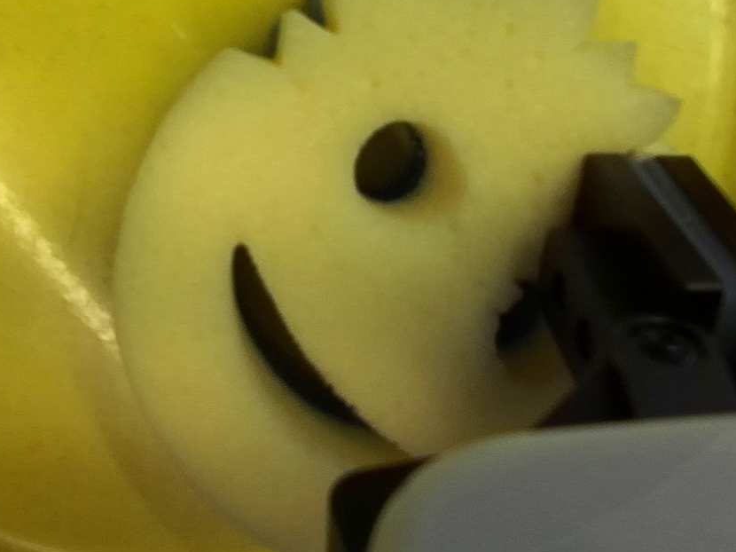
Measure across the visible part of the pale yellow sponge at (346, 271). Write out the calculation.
Actual size ≈ 10.1 cm
Endpoints: (175, 453), (597, 5)
Apparent size = √((597 - 175)² + (453 - 5)²) = 615 px
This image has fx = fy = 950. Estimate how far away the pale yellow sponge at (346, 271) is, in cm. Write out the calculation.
Distance = focal length · actual size / apparent size = 950 · 10.1 / 615 = 15.6 cm
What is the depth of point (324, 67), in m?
0.155
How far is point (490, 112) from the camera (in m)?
0.155
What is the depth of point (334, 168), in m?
0.156
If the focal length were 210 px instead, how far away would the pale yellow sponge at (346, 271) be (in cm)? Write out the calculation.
Distance = focal length · actual size / apparent size = 210 · 10.1 / 615 = 3.4 cm
